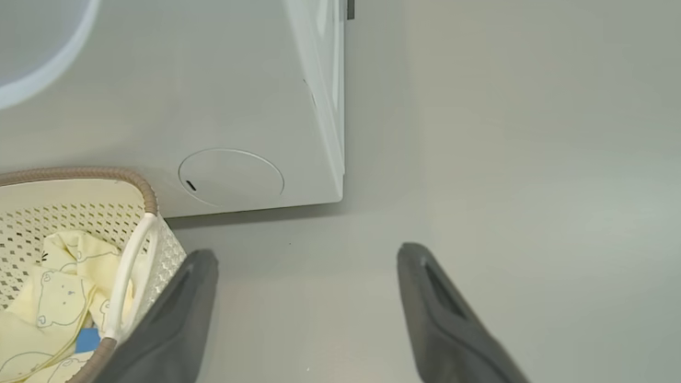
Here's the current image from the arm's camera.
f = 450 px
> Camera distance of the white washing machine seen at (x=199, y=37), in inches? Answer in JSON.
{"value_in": 12.5}
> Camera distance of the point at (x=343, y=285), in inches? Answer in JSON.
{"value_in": 18.7}
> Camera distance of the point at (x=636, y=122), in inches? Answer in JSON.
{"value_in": 21.0}
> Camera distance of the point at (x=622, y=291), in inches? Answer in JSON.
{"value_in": 16.9}
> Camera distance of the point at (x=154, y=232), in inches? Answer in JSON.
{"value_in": 14.9}
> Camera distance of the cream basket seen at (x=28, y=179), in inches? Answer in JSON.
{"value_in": 17.7}
